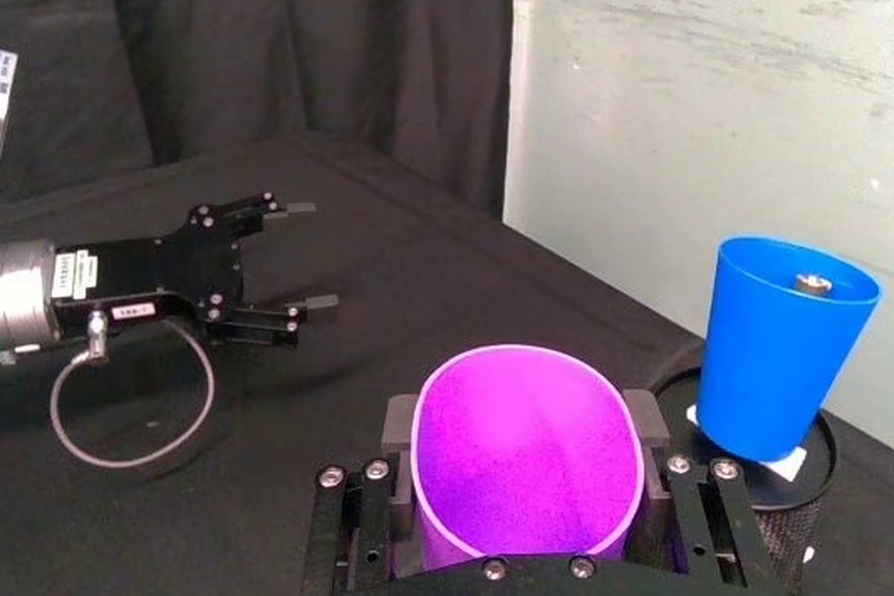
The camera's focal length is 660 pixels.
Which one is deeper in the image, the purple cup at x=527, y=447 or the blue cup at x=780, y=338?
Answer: the blue cup
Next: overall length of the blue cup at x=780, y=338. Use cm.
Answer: about 9.5 cm
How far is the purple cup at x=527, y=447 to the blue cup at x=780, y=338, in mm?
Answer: about 138 mm
